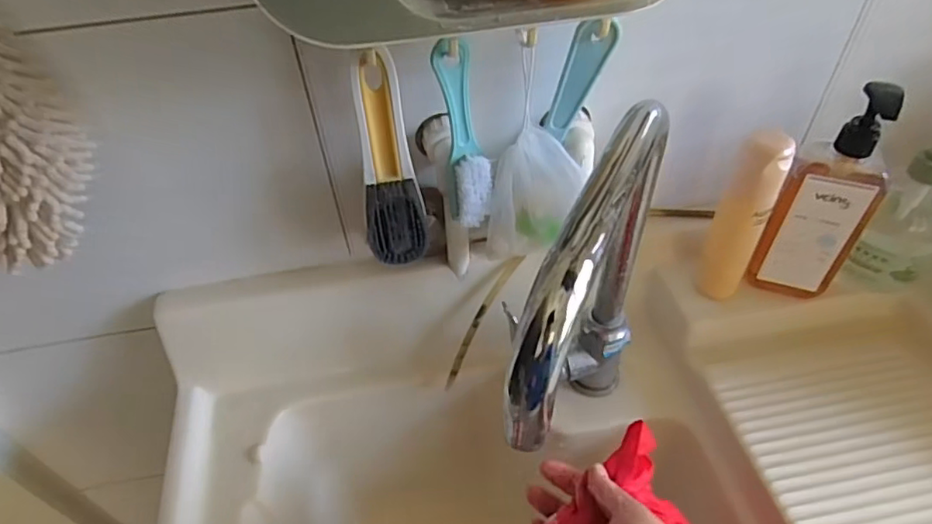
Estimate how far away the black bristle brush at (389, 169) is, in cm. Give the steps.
Edge pixels: (380, 48), (400, 264)
True size across the line of sight ≈ 16.3 cm
Apparent size = √((400 − 380)² + (264 − 48)²) = 217 px
Focal length ≈ 590 px
Depth = focal length × true size / apparent size = 590 × 16.3 / 217 = 44.3 cm
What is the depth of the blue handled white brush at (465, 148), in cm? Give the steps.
Edge pixels: (451, 37), (476, 228)
True size across the line of sight ≈ 14.3 cm
Apparent size = √((476 − 451)² + (228 − 37)²) = 193 px
Depth = focal length × true size / apparent size = 590 × 14.3 / 193 = 43.7 cm
